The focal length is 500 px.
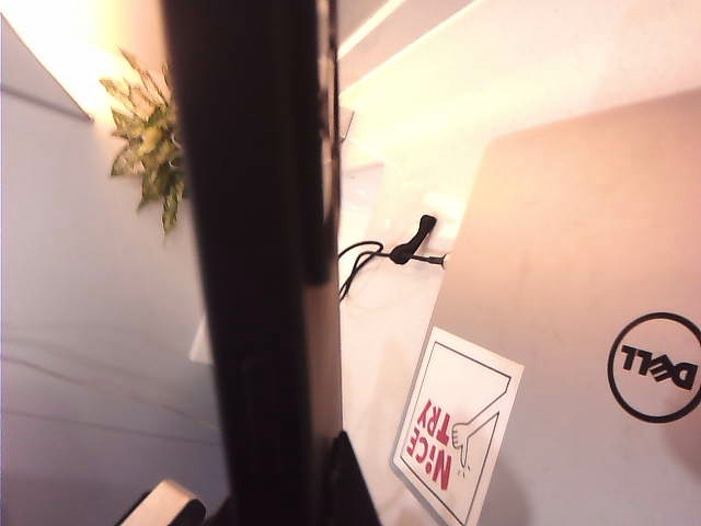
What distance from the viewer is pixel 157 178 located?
37.00 inches

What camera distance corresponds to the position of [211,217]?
58mm

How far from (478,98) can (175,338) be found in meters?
0.84

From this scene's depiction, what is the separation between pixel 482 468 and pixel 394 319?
0.618 ft

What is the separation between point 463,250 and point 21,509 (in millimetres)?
1058

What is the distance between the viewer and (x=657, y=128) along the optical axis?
0.21 meters

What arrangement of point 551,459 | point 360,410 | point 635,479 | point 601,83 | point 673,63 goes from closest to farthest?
point 635,479 < point 551,459 < point 673,63 < point 601,83 < point 360,410

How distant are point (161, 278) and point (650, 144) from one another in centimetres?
94.2

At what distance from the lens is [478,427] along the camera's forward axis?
0.26 m

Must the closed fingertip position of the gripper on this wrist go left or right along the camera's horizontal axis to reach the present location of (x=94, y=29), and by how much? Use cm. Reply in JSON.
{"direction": "left", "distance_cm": 39.2}

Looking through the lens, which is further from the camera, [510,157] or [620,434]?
[510,157]

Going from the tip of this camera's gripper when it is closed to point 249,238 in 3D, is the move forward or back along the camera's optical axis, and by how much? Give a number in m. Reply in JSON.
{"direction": "back", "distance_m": 0.036}

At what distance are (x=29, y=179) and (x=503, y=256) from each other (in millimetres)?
871

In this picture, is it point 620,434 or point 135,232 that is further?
point 135,232

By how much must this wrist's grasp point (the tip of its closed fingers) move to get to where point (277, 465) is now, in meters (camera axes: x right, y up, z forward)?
(-0.002, 0.009, -0.026)

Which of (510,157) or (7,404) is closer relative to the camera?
(510,157)

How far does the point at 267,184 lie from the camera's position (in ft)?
0.19

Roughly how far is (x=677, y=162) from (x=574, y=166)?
0.185 ft

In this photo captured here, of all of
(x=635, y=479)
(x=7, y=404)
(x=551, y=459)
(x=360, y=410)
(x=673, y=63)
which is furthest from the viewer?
(x=7, y=404)

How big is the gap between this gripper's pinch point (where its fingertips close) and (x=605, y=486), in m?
0.14

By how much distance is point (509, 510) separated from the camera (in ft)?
0.74

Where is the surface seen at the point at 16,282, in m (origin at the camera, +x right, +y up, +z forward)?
(-0.595, -0.036, 0.875)

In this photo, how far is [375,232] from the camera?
525 millimetres

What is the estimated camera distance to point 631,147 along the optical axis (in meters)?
0.22

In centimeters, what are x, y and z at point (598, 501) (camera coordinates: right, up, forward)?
(9.0, -8.9, 18.6)

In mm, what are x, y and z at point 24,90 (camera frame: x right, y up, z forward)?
(-557, 286, 835)

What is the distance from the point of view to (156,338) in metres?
1.02
